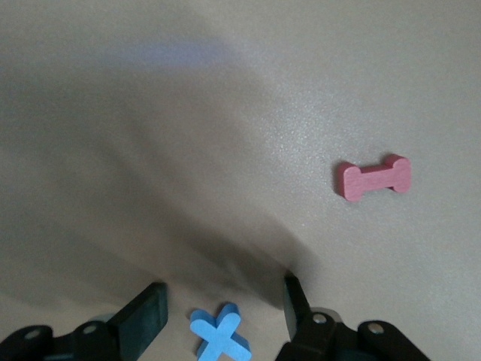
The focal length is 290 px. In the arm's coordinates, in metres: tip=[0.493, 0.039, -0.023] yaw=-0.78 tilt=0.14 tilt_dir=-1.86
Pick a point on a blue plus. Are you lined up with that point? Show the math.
Blue plus: pixel (218, 331)
Spot straight below the gripper: (223, 287)
Gap right in the image ≈ -0.003 m
Gap up in the image ≈ -0.008 m
Image right, in the arm's axes = (cos(yaw), sin(yaw)) = (cos(-0.78), sin(-0.78)) = (0.711, -0.703)
Image up, in the arm's axes = (-sin(yaw), cos(yaw)) = (0.703, 0.711)
Move = gap right × image right + gap up × image up = -0.003 × (0.711, -0.703) + (-0.008) × (0.703, 0.711) = (-0.008, -0.004) m
Target = tip + move = (0.493, 0.039) + (-0.008, -0.004) = (0.485, 0.035) m
Distance to move = √((-0.008)² + (-0.004)²) = 0.009 m
Lined up (within 0.02 m)? 0.009 < 0.02, so yes
